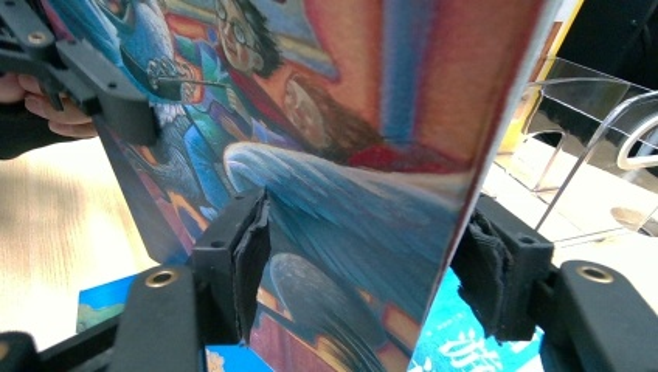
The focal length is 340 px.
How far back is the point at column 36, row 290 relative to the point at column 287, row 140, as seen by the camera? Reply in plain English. The extra depth of the point at column 36, row 290 over the point at column 287, row 140 is 12cm.
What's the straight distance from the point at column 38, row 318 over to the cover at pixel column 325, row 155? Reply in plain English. The estimated distance from the cover at pixel column 325, row 155 to the point at column 38, row 318 is 23cm.
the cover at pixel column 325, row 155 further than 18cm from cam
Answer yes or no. No.
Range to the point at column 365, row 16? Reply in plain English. In this image, the depth of the point at column 365, row 16 is roughly 7cm.
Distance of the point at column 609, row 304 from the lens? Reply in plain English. The camera depth at the point at column 609, row 304 is 6cm.
